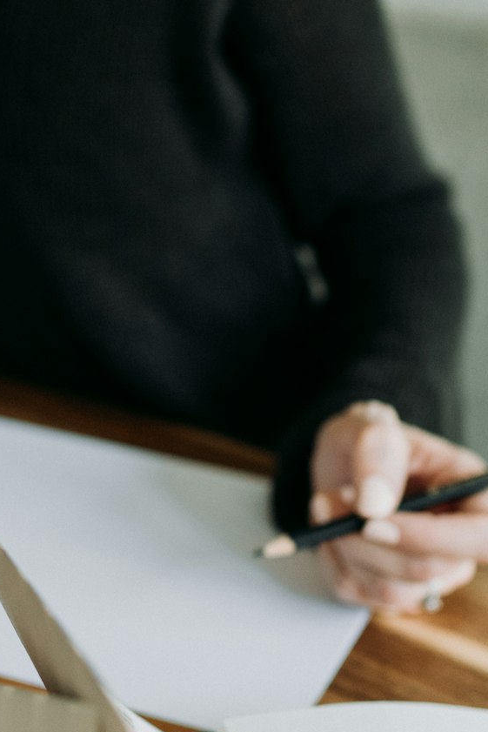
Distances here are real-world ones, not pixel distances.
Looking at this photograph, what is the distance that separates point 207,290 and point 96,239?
0.31 feet

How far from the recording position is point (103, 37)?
0.77 m

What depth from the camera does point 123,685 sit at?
1.60ft

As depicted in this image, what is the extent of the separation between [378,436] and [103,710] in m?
0.34

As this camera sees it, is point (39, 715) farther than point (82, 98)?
No

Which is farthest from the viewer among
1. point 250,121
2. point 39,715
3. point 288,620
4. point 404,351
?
point 250,121

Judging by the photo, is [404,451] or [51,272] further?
[51,272]

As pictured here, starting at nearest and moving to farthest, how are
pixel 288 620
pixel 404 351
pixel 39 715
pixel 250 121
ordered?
pixel 39 715, pixel 288 620, pixel 404 351, pixel 250 121

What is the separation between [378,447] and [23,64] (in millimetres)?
396

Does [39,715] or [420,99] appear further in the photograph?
[420,99]

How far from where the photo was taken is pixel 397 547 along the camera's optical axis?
53 centimetres

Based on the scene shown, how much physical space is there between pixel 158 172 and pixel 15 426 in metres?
0.23

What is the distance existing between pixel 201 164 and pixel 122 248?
0.09 meters

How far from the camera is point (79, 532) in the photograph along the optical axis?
1.94 feet

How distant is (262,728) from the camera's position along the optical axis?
0.41 meters

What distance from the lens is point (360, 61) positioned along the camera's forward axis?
2.49 ft

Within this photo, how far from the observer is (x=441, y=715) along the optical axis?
1.38ft

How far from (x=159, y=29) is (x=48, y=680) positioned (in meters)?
0.56

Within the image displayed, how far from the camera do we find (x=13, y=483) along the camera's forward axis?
0.64 meters

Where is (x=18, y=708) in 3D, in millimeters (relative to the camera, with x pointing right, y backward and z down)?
(-54, -268, 83)

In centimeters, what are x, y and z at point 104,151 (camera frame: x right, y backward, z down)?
(-10, -80, -15)

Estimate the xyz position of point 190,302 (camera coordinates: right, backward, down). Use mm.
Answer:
(-42, -859, -49)

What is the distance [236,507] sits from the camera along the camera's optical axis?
62 cm
